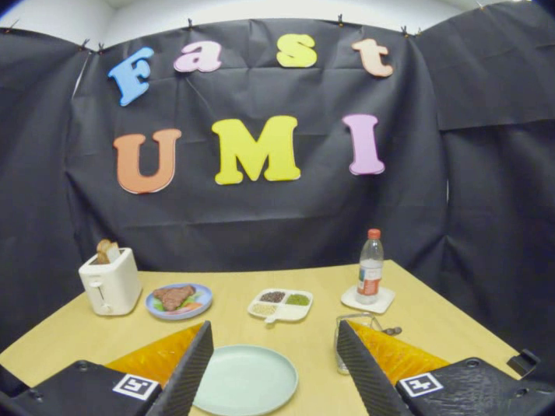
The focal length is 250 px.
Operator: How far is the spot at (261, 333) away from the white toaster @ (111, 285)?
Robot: About 39.4 centimeters
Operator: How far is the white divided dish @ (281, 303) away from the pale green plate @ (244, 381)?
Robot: About 30.3 centimeters
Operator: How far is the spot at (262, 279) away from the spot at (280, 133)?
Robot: About 66.2 centimeters
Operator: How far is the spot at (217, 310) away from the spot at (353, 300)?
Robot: About 37.0 centimeters
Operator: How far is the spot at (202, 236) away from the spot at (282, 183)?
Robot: About 41.3 centimeters
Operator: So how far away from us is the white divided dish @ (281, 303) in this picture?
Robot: About 62.3 centimeters
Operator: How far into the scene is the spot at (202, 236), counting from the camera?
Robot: About 99.8 centimeters
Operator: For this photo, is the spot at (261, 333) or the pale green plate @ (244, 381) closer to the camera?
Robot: The pale green plate @ (244, 381)
